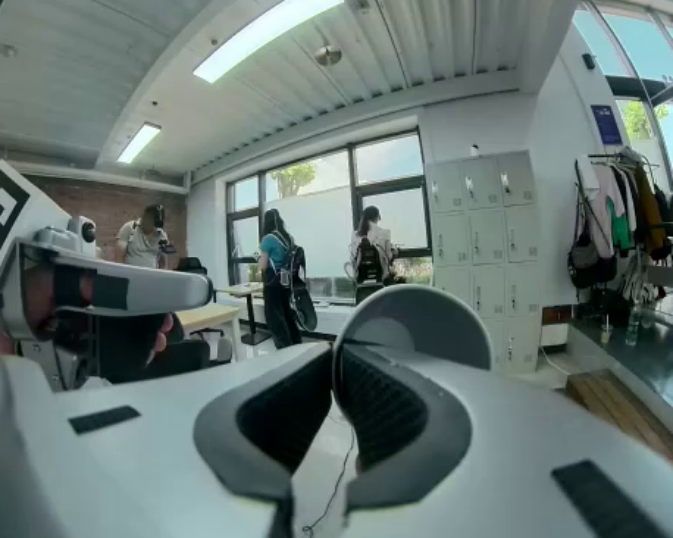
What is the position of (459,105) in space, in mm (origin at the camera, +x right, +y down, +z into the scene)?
(1367, -1751, 1840)

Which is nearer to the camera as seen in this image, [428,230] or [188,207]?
[428,230]

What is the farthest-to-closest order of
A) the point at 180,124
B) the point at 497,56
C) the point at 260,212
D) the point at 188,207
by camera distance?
the point at 188,207 > the point at 260,212 > the point at 180,124 > the point at 497,56

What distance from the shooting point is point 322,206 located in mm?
3102

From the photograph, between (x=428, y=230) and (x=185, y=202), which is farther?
(x=185, y=202)

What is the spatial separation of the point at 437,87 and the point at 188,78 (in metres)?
2.613

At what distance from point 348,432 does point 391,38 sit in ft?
9.986

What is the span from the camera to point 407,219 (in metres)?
2.569

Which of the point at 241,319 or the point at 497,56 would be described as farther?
the point at 241,319

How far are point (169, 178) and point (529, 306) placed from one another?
584.7 centimetres

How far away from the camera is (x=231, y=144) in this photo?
2.998 meters

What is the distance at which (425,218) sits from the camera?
2.467 metres

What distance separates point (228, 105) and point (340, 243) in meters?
2.273

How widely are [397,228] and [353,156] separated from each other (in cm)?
115.3

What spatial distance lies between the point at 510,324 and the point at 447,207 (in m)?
1.117

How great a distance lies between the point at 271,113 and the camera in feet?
7.622

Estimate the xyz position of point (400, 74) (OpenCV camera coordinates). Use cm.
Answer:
(68.1, -200.4, 173.3)

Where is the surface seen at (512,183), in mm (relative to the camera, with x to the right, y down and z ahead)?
(1432, -651, 1428)

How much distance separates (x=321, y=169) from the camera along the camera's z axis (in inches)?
119.45

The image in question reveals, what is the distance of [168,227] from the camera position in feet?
12.647

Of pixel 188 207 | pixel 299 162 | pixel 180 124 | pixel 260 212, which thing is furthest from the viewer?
pixel 188 207

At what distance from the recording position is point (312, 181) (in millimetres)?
3131

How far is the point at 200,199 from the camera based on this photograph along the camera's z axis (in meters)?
3.927
